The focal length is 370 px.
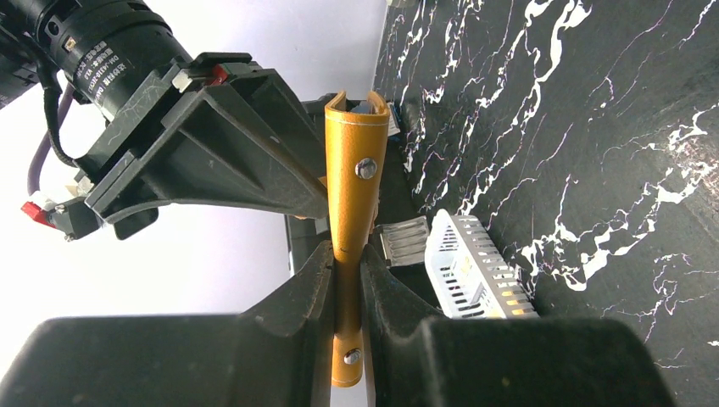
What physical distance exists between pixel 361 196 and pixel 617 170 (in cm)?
21.7

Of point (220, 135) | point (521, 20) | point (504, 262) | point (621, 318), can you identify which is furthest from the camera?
point (504, 262)

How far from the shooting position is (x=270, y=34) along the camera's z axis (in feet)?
2.349

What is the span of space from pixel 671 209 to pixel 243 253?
0.746 m

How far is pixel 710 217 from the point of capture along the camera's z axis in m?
0.192

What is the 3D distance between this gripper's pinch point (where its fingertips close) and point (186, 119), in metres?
0.093

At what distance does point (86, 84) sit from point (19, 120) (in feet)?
2.295

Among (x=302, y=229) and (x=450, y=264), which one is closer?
(x=450, y=264)

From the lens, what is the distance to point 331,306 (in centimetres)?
8.2

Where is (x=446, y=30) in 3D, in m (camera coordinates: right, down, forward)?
(0.114, -0.214, 0.444)

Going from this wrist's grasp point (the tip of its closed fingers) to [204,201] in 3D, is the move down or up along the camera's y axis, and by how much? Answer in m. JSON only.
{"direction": "up", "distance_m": 0.021}

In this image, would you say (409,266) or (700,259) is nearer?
(700,259)

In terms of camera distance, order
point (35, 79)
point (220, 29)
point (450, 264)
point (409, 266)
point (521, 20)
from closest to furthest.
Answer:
1. point (35, 79)
2. point (521, 20)
3. point (450, 264)
4. point (409, 266)
5. point (220, 29)

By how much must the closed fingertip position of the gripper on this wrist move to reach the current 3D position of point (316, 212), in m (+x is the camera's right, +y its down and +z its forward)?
(-0.016, -0.015, 0.034)

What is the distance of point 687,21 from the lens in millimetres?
194

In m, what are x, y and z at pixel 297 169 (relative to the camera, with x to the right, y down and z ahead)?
(-0.026, -0.018, 0.175)

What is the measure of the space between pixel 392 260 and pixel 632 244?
31.2 centimetres

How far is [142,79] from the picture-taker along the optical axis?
0.180 metres

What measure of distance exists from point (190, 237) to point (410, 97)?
1.805 feet

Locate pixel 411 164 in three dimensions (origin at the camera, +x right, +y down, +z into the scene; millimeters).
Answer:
(96, -69, 600)

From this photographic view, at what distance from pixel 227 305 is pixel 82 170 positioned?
0.696 meters

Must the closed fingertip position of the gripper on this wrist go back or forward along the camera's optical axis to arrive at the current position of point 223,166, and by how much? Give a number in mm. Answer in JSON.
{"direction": "forward", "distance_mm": 31}

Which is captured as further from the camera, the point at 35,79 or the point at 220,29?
the point at 220,29

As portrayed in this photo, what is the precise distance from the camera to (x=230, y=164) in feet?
0.574

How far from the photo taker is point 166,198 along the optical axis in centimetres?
18.4

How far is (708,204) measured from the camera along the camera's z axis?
0.632ft

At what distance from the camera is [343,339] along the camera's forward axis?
126mm
